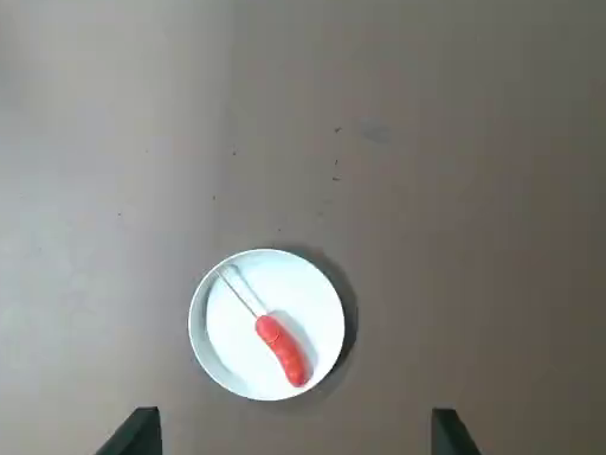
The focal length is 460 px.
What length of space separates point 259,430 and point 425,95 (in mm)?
450

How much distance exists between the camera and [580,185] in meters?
0.52

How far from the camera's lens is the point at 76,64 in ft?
1.78

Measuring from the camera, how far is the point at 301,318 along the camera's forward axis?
54.5 cm

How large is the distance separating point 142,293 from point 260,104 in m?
0.27

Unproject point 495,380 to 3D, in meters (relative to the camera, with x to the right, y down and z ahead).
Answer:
(0.236, 0.188, 0.540)

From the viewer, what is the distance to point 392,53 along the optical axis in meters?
0.52

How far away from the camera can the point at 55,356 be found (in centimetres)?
57.4

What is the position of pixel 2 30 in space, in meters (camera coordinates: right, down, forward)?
(-0.340, -0.223, 0.547)

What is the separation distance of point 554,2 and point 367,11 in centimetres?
20.6

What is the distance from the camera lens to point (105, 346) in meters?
0.57

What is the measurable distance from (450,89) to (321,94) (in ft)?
0.48

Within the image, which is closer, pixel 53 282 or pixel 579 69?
pixel 579 69

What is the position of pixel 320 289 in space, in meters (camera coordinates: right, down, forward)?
(0.021, 0.073, 0.536)

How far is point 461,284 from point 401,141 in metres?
0.18

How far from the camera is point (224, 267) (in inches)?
21.49

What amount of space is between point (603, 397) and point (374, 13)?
1.745 ft

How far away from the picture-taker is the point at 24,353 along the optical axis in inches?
22.70

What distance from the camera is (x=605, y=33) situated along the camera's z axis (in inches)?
19.72

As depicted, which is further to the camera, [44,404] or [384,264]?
[44,404]

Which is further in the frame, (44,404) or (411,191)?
(44,404)
